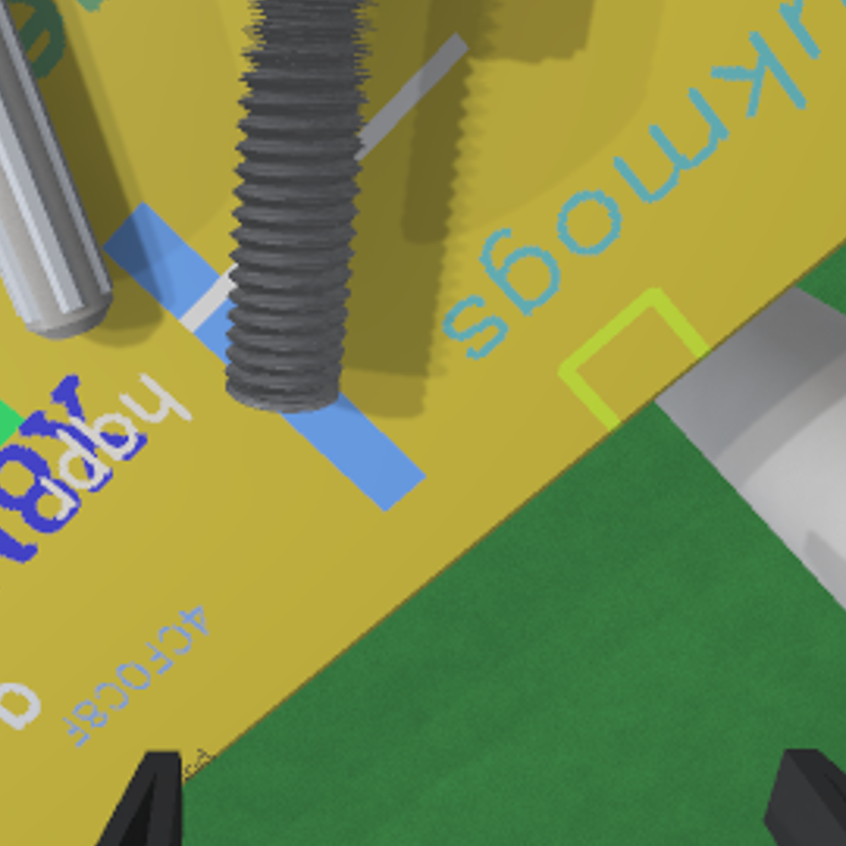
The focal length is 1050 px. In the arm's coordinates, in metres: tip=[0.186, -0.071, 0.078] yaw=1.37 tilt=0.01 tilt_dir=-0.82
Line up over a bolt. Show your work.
Bolt: pixel (299, 183)
Where the gripper would land: (356, 313)
Gap right in the image ~ -0.012 m
Gap up in the image ~ 0.028 m
Image right, in the arm's axes = (cos(yaw), sin(yaw)) = (cos(1.37), sin(1.37)) = (0.199, 0.980)
Image up, in the arm's axes = (-sin(yaw), cos(yaw)) = (-0.980, 0.199)
Move = gap right * image right + gap up * image up = -0.012 * (0.199, 0.980) + 0.028 * (-0.980, 0.199) = (-0.030, -0.006) m
New position = tip + move = (0.186, -0.071) + (-0.030, -0.006) = (0.156, -0.077) m
Length of the move = sqrt((-0.030)**2 + (-0.006)**2) = 0.031 m
Lined up already (within 0.02 m)? 0.031 >= 0.02, so no
